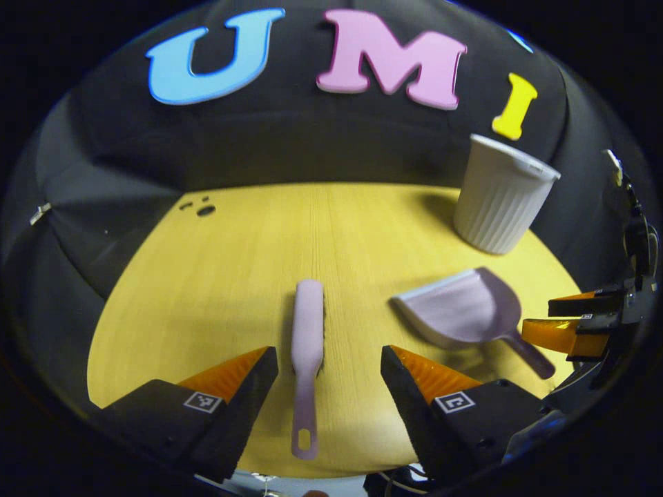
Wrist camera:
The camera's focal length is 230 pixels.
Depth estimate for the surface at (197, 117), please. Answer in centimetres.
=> Its depth is about 34.3 cm.
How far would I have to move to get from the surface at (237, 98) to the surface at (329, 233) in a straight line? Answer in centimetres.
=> ~38.9 cm
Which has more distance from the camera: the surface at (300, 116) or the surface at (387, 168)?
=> It's the surface at (387, 168).
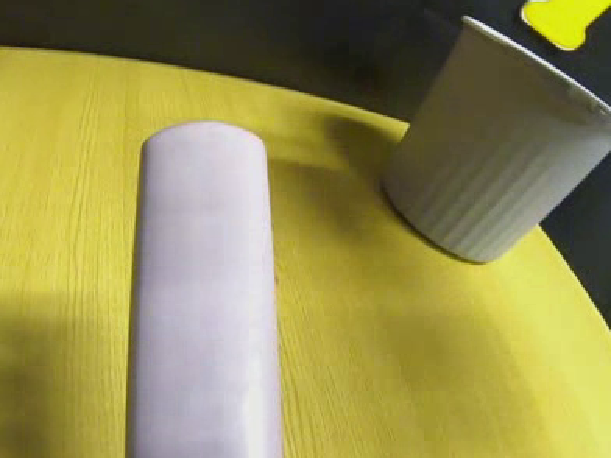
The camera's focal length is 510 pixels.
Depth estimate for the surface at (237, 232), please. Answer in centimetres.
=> Its depth is about 13.0 cm.
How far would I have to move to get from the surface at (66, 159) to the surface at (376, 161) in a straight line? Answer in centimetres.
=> ~37.3 cm
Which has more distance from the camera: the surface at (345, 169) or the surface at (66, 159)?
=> It's the surface at (345, 169).
